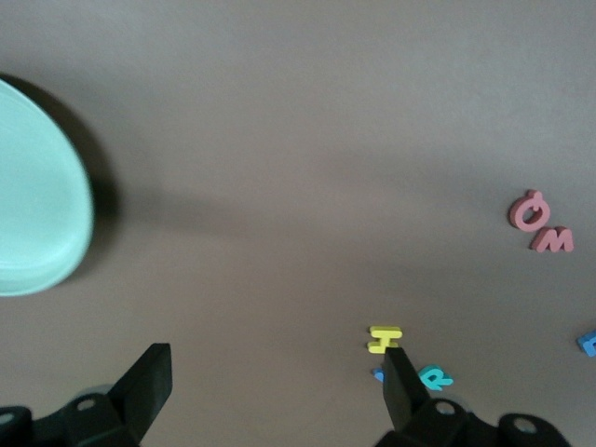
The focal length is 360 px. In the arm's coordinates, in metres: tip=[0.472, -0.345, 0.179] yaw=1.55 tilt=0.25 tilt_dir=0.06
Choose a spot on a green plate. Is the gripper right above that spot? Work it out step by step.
Green plate: at (47, 204)
Where the gripper would land: (284, 228)
Gap right in the image ≈ -0.211 m
Gap up in the image ≈ 0.031 m
Image right, in the arm's axes = (cos(yaw), sin(yaw)) = (cos(1.55), sin(1.55)) = (0.021, 1.000)
Image up, in the arm's axes = (-sin(yaw), cos(yaw)) = (-1.000, 0.021)
Move = gap right × image right + gap up × image up = -0.211 × (0.021, 1.000) + 0.031 × (-1.000, 0.021) = (-0.035, -0.210) m
Target = tip + move = (0.472, -0.345) + (-0.035, -0.210) = (0.437, -0.555) m
Length of the move = √((-0.035)² + (-0.210)²) = 0.213 m
Lined up (within 0.02 m)? 0.213 ≥ 0.02, so no
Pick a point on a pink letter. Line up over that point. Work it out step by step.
Pink letter: at (551, 237)
Where the gripper would land: (284, 228)
Gap right in the image ≈ 0.252 m
Gap up in the image ≈ -0.014 m
Image right, in the arm's axes = (cos(yaw), sin(yaw)) = (cos(1.55), sin(1.55)) = (0.021, 1.000)
Image up, in the arm's axes = (-sin(yaw), cos(yaw)) = (-1.000, 0.021)
Move = gap right × image right + gap up × image up = 0.252 × (0.021, 1.000) + (-0.014) × (-1.000, 0.021) = (0.019, 0.252) m
Target = tip + move = (0.472, -0.345) + (0.019, 0.252) = (0.491, -0.093) m
Length of the move = √(0.019² + 0.252²) = 0.253 m
Lined up to begin with (within 0.02 m)? 0.253 ≥ 0.02, so no
